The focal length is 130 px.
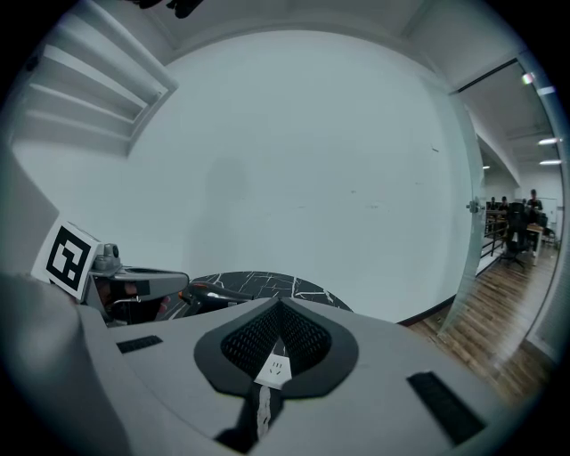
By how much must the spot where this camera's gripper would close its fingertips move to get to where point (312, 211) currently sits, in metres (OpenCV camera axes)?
(0.144, -0.142, 0.530)

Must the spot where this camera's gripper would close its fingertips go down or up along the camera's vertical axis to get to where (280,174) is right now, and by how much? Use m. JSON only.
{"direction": "up", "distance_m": 0.322}

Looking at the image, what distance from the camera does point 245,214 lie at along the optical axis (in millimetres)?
639

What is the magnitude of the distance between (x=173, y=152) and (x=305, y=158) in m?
0.766

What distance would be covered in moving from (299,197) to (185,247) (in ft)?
2.232

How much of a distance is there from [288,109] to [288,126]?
0.347ft

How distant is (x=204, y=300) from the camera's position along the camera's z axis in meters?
0.319

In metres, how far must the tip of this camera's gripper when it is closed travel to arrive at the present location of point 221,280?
0.545

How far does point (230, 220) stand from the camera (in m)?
0.642

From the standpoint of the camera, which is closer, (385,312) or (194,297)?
(194,297)

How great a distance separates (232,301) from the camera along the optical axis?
339 mm

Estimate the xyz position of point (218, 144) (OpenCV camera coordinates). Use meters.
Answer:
(-0.342, -0.447, 0.594)

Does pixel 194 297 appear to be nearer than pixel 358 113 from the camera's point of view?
Yes

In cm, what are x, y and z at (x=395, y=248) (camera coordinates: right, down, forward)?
(66.2, 10.8, 65.5)

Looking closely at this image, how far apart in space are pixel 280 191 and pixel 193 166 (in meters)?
0.500

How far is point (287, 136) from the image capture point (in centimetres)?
59.3

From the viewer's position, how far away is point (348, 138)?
58.9 cm

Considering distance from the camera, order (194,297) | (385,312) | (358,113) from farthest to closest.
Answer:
1. (385,312)
2. (358,113)
3. (194,297)

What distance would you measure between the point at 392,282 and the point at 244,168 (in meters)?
1.091

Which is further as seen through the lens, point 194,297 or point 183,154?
point 183,154

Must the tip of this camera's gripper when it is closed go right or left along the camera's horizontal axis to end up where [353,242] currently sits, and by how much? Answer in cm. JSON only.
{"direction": "right", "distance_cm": 36.8}

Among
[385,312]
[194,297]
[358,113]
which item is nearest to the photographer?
[194,297]

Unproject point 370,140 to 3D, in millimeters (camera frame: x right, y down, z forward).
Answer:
(476, -495, 585)

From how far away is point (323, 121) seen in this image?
579mm

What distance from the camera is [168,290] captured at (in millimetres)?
132

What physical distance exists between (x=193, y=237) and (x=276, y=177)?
543 millimetres

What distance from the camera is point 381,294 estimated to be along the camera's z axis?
0.692 metres
